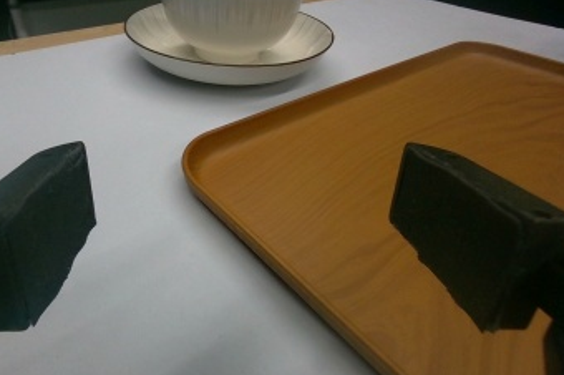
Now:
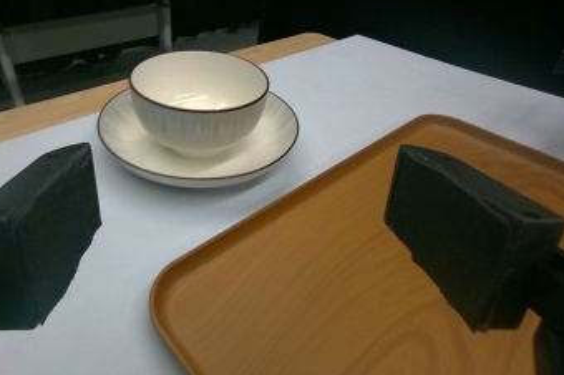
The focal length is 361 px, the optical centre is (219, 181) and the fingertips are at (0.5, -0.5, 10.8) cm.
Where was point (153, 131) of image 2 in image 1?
[185, 28]
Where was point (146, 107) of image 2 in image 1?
out of view
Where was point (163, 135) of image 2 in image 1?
[195, 26]
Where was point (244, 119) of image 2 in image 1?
[279, 13]
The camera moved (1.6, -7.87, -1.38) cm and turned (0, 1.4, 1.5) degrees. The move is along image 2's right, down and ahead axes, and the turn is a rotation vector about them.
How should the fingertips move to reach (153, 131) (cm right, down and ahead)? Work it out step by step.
Same point in image 1: (185, 28)
Lens distortion: small
With the camera's turn undone = (185, 28) rotated by (0, -1.4, -1.5) degrees = (172, 29)
Shift in y = 29 - 131 = -102 px
Pixels from centre = 29 - 181 = -152 px
Depth = (focal length * move down - pixels from centre * move ahead) / shift = (361 * (-7.87) - (-152) * (-1.38)) / (-102) = (-2841.07 - 209.76) / (-102) = -3050.83 / (-102) = 29.9 cm
Right of the camera = (x - centre x) * depth / focal length = (153 - 219) * 29.9 / 361 = -5.5 cm
Down from the camera = (y - centre y) * depth / focal length = (131 - 181) * 29.9 / 361 = -4.1 cm
From the fingertips = (right, down, depth) - fingertips = (-5.5, -4.1, 29.9) - (0.5, -0.5, 10.8) = (-6.0, -3.6, 19.1) cm
Between the fingers? no
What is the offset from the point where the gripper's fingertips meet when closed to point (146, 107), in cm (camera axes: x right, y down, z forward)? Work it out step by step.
Same point in image 1: out of view, so can't triangulate
Depth by eye: about 27.3 cm
Right of the camera = (x - centre x) * depth / focal length = (146 - 219) * 27.3 / 361 = -5.5 cm
Down from the camera = (y - centre y) * depth / focal length = (107 - 181) * 27.3 / 361 = -5.6 cm
From the fingertips = (right, down, depth) - fingertips = (-5.5, -5.6, 27.3) - (0.5, -0.5, 10.8) = (-6.0, -5.1, 16.5) cm
Between the fingers? no
